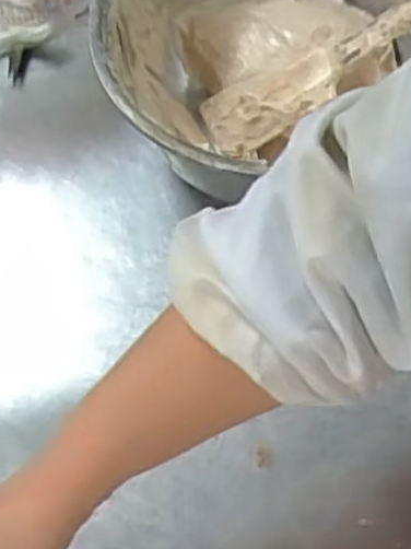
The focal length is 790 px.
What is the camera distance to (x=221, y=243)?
0.34m

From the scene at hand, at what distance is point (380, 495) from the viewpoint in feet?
1.60

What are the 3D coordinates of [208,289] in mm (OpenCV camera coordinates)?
(1, 7, 342)

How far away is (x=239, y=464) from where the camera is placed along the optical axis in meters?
0.50

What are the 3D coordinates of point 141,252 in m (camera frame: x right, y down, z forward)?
(-0.046, -0.016, 0.568)

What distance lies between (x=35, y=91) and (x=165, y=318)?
35.3 centimetres

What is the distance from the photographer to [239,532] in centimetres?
47.9

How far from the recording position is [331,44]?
1.903 feet

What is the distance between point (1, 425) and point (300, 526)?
201 millimetres

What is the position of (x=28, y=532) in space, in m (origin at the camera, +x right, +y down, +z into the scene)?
(-0.084, 0.122, 0.369)

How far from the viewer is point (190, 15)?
62.3 centimetres

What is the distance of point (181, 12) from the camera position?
2.031 ft

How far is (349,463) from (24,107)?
37.3 centimetres

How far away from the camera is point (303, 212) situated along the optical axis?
319mm

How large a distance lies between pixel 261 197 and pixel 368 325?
0.232 feet

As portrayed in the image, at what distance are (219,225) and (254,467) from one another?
7.88 inches

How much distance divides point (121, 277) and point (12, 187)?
11.9 centimetres

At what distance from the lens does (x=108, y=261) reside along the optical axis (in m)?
0.56
